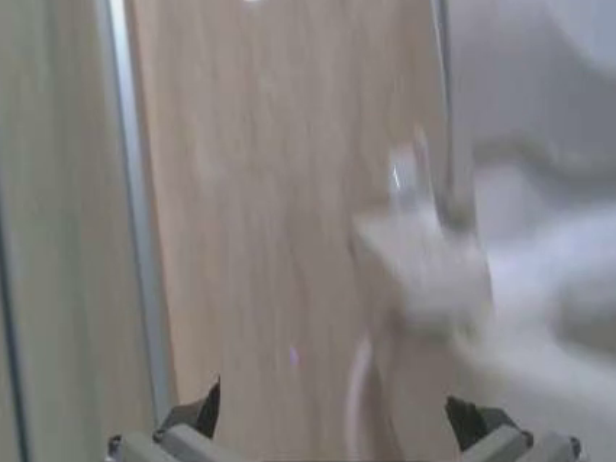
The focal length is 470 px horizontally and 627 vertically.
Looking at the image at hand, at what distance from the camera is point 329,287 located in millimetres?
794

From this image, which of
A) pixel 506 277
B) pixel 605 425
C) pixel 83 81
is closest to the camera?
pixel 605 425

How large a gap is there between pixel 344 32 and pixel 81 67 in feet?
1.411

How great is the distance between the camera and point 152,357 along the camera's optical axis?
0.765m

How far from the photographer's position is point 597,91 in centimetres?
48.0

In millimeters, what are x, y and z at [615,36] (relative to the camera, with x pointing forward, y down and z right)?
(504, -156, 330)

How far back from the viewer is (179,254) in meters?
0.790

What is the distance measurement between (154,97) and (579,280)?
0.669 metres

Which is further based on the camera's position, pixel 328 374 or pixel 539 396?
pixel 328 374

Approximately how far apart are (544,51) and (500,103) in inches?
2.14

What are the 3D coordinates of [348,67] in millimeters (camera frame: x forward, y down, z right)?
(824, -211, 69)

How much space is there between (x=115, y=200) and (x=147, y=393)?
0.236 m

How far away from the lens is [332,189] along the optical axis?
808mm

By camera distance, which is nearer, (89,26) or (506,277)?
(506,277)

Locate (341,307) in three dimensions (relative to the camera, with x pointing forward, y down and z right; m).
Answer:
(0.792, 0.099, 0.055)

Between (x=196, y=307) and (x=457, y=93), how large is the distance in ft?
1.636

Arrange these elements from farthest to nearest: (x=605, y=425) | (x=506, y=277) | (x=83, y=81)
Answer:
1. (x=83, y=81)
2. (x=506, y=277)
3. (x=605, y=425)

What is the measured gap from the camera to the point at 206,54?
0.819 meters

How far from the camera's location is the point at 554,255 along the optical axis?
476 millimetres

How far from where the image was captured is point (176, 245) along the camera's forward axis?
2.596 ft

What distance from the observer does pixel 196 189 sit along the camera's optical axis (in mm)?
799

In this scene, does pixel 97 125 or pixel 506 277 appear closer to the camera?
pixel 506 277

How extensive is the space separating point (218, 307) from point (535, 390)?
55.4 centimetres
